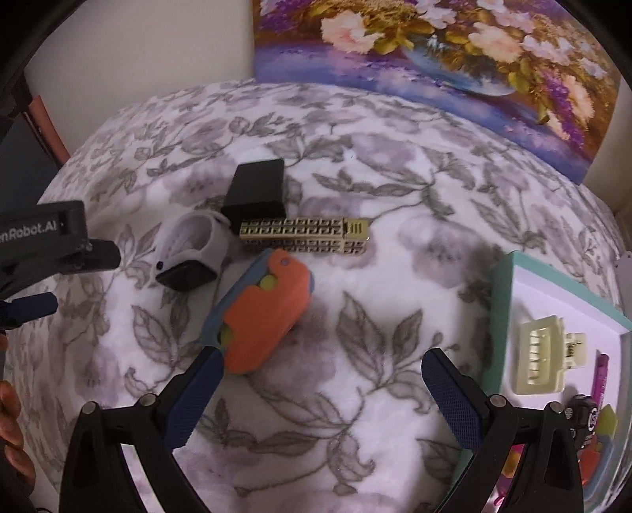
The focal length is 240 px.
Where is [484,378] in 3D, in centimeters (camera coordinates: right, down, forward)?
(9.7, 5.9, 11.1)

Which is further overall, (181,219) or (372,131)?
(372,131)

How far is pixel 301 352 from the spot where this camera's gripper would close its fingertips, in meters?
0.01

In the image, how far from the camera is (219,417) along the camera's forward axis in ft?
0.37

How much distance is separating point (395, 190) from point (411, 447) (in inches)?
7.03

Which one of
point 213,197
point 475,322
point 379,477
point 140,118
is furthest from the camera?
point 140,118

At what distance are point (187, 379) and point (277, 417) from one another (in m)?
0.06

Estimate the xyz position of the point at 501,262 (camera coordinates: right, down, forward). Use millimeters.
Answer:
(121, -11, 129)

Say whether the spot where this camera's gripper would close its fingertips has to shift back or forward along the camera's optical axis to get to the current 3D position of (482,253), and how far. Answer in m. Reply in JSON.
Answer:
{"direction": "forward", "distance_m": 0.022}

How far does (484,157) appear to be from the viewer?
0.664 feet

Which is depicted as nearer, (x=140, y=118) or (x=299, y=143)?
(x=299, y=143)

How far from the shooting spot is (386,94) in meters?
0.26

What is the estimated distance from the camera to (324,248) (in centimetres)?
14.8

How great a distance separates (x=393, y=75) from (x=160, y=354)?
39.5 cm

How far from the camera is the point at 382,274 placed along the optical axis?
0.483 ft

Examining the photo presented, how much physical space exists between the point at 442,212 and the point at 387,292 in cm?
8.4

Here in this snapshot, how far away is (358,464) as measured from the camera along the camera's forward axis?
0.10 meters

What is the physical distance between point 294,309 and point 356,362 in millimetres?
44

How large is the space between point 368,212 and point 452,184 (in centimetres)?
9.2

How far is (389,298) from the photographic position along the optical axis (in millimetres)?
141

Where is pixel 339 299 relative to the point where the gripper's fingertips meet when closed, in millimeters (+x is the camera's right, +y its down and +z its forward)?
(10, -24, 12)

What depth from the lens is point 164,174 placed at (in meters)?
0.20

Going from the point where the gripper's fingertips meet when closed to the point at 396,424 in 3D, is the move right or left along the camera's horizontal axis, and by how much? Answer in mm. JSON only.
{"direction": "right", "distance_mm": 40}

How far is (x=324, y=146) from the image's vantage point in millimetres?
188

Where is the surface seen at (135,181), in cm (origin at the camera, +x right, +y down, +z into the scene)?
(-20.8, -10.9, 19.9)

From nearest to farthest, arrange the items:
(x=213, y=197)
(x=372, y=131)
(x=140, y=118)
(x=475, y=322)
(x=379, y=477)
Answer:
1. (x=379, y=477)
2. (x=475, y=322)
3. (x=213, y=197)
4. (x=372, y=131)
5. (x=140, y=118)

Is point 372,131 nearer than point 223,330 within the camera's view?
No
